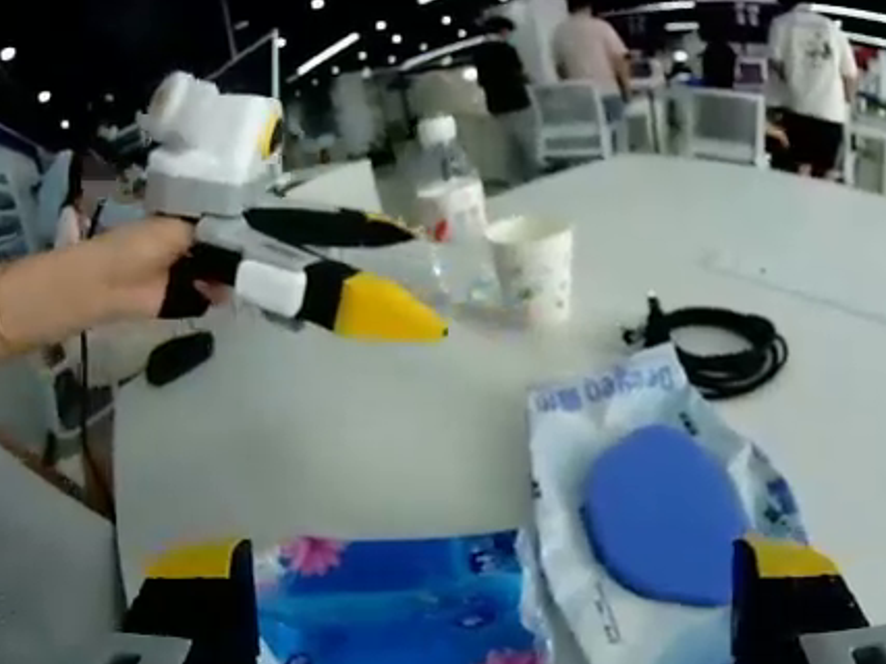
Prompt: To bring the camera into contact with one of the cup or the blue tissue pack, which needs more travel?
Response: the cup

Prompt: Imagine walking toward the camera from a point far beyond both objects along its line of sight. Which would you reach first, the blue tissue pack or the cup?
Response: the cup

Prompt: In pixel coordinates with the origin at the top-left and y increasing downward, which has the smaller y value: the blue tissue pack or the cup?
Response: the cup

